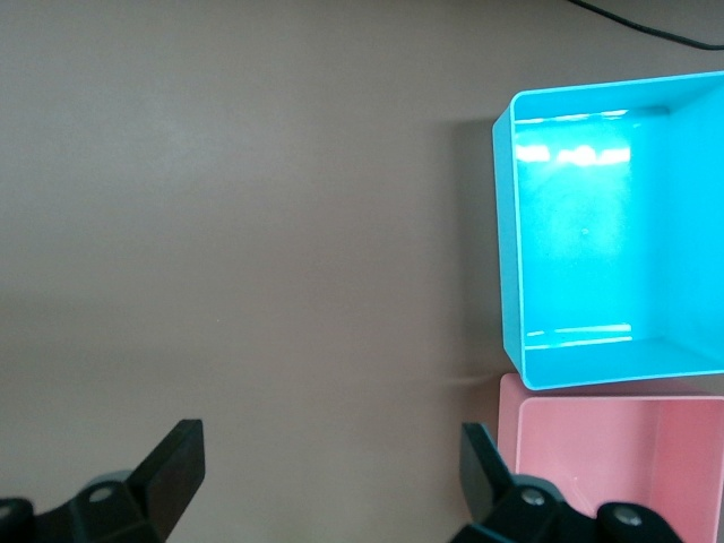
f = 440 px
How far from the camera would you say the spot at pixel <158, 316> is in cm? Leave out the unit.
57.2
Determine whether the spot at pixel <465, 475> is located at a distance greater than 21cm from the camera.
No.
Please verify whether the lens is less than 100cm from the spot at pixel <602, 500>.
Yes.
